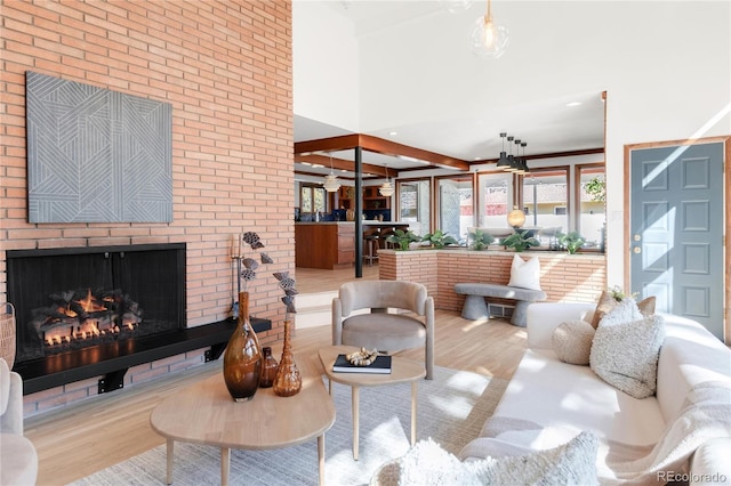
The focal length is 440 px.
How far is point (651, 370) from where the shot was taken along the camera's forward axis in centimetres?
207

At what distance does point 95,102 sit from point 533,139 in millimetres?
6974

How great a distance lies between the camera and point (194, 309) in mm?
3766

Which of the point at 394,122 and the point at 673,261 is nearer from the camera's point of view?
the point at 673,261

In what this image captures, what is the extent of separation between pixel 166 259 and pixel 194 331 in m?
0.63

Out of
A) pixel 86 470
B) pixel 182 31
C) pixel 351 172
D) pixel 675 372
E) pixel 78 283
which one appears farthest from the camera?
pixel 351 172

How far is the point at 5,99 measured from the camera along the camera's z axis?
269 centimetres

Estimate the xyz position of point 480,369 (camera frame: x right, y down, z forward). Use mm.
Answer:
(960, 1056, 3658)

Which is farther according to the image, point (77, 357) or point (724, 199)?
point (724, 199)

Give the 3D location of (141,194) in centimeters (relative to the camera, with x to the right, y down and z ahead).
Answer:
(-171, -37, 334)

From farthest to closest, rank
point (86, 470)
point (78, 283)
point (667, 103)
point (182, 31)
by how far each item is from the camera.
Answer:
point (667, 103) → point (182, 31) → point (78, 283) → point (86, 470)

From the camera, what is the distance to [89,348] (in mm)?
3064

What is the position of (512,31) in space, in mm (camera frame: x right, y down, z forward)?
(1772, -2559, 5281)

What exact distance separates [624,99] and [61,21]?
5077 millimetres

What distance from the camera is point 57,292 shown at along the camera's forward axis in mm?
2947

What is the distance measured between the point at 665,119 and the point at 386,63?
359cm

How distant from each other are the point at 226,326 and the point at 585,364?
2.75m

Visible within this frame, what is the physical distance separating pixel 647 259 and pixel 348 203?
32.1 feet

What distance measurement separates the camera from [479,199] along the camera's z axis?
35.6 feet

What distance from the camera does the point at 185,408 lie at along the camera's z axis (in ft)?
6.33

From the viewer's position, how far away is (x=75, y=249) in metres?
2.96

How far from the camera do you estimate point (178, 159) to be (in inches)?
143

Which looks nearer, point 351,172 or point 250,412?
point 250,412
